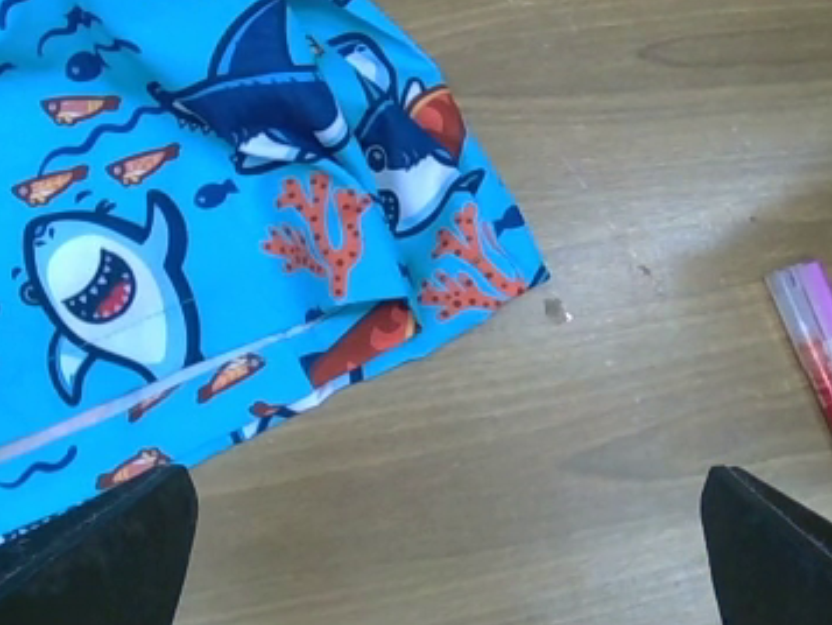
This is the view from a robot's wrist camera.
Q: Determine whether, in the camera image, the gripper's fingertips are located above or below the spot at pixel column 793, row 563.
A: Above
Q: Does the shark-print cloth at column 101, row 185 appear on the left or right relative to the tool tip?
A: Left
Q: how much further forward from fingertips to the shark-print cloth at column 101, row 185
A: Approx. 0.156 m
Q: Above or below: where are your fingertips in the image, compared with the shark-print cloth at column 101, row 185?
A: Below
